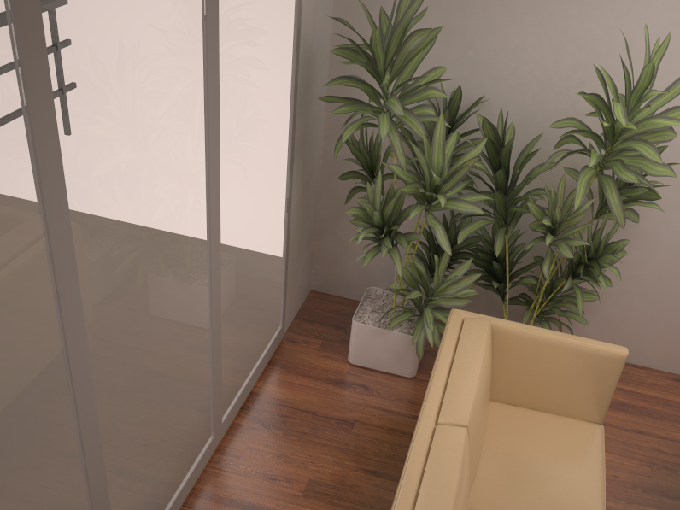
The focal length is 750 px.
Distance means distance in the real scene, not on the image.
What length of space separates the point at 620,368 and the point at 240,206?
1918mm

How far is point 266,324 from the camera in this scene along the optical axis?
13.8ft

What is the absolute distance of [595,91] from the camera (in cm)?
408

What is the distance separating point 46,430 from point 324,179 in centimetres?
286

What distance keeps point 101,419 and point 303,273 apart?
2474 millimetres

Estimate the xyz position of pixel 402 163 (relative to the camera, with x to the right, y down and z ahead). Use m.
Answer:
(0.30, -0.43, 3.65)

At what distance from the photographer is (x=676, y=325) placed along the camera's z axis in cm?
455

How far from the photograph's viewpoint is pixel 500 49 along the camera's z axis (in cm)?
413

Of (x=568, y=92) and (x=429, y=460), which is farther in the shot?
(x=568, y=92)

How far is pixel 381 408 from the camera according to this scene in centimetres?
416

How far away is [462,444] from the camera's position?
277 centimetres

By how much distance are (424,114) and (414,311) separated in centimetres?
123

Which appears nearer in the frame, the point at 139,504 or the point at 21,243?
the point at 21,243

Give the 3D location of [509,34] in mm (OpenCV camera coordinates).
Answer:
(889, -1141, 4079)

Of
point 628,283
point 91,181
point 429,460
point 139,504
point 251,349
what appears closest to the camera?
point 91,181

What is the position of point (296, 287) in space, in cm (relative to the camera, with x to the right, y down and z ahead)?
(-27, 20, 474)

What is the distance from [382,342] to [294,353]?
0.56 m

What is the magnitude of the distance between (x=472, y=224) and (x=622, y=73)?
1091 mm

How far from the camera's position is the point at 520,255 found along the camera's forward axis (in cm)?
431

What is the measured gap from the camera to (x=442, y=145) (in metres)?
3.56

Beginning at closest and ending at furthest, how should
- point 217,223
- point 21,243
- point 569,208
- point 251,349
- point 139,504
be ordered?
point 21,243, point 139,504, point 217,223, point 569,208, point 251,349

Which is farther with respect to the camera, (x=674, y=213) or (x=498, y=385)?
(x=674, y=213)

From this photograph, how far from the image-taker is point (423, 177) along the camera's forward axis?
14.4 feet
